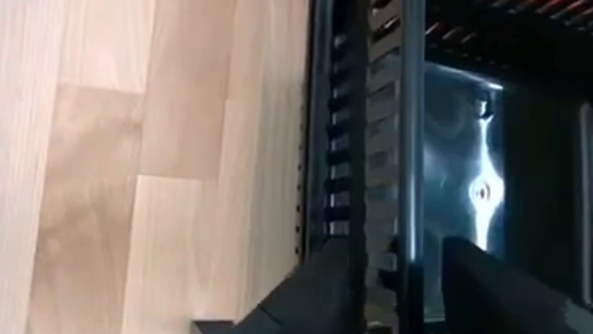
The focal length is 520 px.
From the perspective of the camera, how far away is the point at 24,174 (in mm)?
293

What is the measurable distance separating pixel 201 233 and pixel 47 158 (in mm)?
92

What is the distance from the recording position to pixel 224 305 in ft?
1.025

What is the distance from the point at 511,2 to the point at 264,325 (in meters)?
0.154

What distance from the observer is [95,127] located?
0.305 metres

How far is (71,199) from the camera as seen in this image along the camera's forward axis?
29.8 cm

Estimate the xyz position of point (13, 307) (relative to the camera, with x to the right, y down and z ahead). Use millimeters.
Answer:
(-147, 74, 285)

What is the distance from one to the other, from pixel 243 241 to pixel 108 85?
0.118m

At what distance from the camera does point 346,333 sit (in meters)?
0.094

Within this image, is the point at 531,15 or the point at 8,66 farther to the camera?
the point at 8,66

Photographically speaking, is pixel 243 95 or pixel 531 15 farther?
pixel 243 95

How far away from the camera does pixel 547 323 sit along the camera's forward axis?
67mm

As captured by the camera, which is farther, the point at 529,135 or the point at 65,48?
the point at 65,48

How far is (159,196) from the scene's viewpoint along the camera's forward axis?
0.310 metres

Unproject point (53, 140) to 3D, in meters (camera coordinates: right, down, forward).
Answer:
(-0.132, -0.014, 0.299)

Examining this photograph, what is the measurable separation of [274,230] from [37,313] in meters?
0.135

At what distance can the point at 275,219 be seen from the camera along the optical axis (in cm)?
32.6

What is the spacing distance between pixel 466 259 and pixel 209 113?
0.819 feet

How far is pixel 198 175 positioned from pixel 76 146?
0.068 metres

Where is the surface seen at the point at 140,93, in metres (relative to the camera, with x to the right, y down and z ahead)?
(-0.089, -0.042, 0.313)

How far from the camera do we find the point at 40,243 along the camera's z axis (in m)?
0.292
